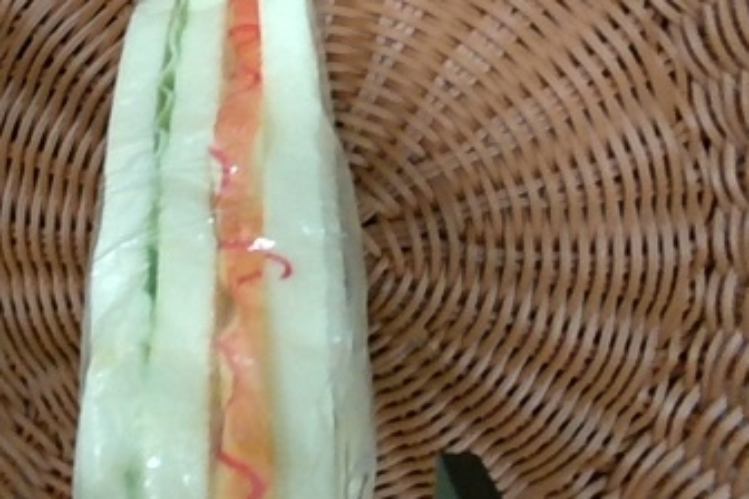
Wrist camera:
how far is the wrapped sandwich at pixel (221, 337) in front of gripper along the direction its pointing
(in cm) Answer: About 0.5 centimeters
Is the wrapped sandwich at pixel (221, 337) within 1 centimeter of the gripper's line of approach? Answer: No
